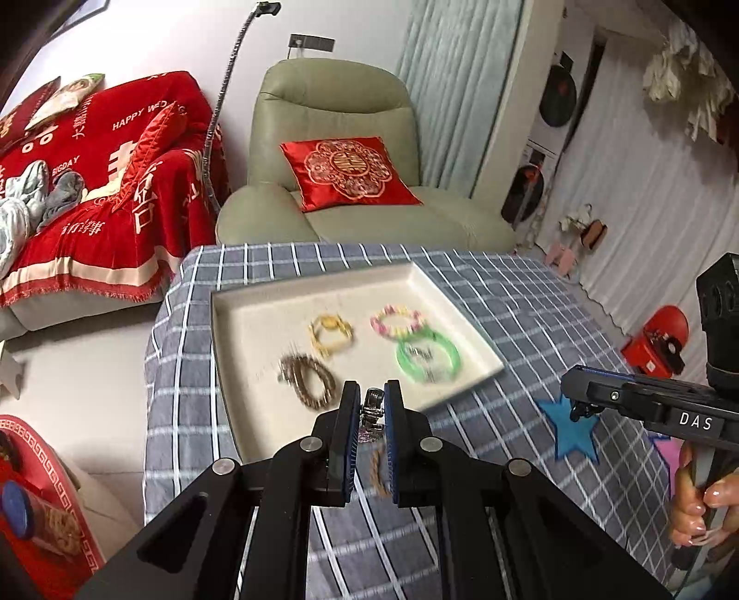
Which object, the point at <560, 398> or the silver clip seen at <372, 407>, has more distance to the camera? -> I think the point at <560, 398>.
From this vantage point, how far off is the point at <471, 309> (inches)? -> Approximately 16.5 in.
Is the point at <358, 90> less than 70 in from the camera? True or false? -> True.
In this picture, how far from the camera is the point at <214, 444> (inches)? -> It's 8.1 in away.
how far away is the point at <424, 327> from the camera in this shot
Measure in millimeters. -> Roughly 344 mm.
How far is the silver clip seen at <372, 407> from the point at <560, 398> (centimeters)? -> Roughly 32.9 cm in a straight line.
